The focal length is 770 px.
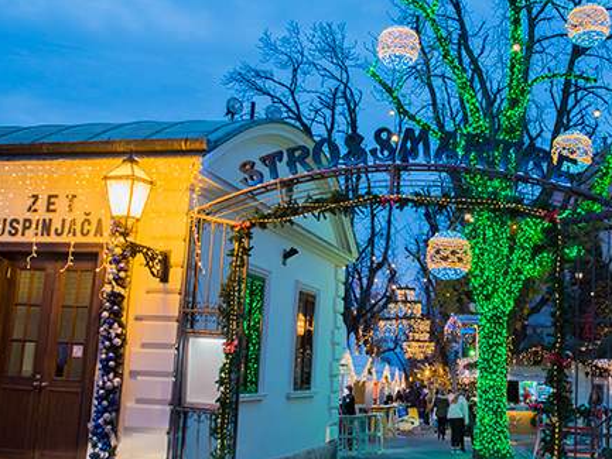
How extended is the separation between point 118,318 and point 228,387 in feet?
4.78

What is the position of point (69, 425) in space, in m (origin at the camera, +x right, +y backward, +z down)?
(-2.70, -9.42, 2.26)

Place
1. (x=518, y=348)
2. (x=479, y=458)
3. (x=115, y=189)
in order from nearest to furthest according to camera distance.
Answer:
(x=115, y=189), (x=479, y=458), (x=518, y=348)

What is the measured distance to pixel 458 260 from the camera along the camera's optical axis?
611 inches

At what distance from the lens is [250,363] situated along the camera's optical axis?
36.2ft

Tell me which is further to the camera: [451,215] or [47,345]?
[451,215]

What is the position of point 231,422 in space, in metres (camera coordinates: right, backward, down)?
(-0.82, -8.96, 2.17)

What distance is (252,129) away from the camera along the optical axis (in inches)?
399

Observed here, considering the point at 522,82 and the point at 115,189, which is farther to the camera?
the point at 522,82

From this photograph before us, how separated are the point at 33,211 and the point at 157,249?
1.80m

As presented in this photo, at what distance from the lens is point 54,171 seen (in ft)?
31.8

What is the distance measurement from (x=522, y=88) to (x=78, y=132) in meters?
10.1

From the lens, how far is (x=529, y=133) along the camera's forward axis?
1837cm

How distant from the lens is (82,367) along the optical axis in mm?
9451

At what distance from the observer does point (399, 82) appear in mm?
18375

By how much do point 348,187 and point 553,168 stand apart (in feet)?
7.76

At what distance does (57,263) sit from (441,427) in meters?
16.8

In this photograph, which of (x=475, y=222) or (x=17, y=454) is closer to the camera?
(x=17, y=454)

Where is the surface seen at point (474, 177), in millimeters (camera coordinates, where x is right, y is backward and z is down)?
(3650, -16471, -1133)

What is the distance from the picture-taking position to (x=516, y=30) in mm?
17077

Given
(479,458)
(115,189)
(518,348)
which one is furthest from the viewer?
(518,348)

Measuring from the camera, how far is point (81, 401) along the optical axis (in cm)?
938

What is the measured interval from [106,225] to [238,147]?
1921mm
